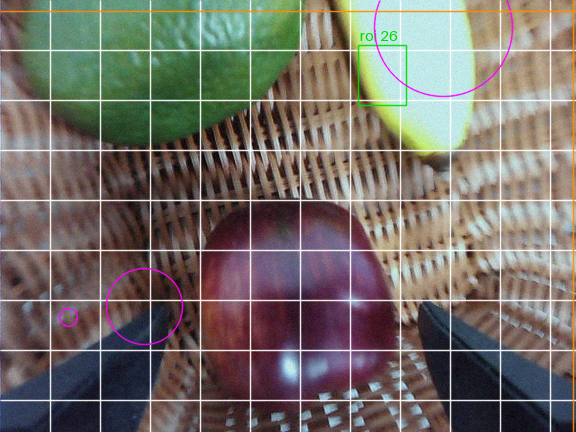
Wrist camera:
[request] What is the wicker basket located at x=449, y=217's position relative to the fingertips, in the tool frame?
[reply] Approximately 6.4 cm to the right, 1.0 cm up and 5.7 cm forward.
